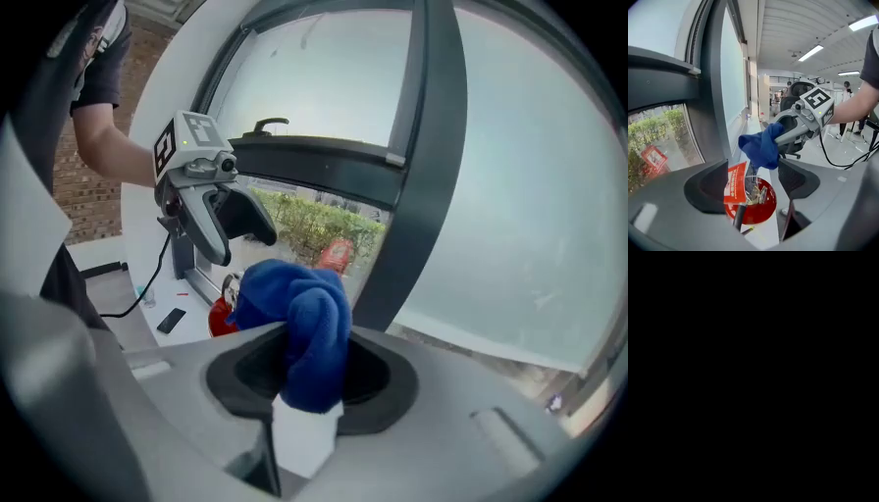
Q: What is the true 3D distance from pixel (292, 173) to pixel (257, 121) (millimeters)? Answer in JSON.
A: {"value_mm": 266}
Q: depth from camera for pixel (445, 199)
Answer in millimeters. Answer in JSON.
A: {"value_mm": 168}
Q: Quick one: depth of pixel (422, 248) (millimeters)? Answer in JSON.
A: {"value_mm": 195}
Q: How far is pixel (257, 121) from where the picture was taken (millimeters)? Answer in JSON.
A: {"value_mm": 355}
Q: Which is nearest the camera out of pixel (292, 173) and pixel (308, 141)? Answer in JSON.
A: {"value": "pixel (308, 141)"}
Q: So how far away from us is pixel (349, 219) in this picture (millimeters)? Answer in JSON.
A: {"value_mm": 379}
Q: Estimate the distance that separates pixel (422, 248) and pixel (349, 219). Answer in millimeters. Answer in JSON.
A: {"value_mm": 214}
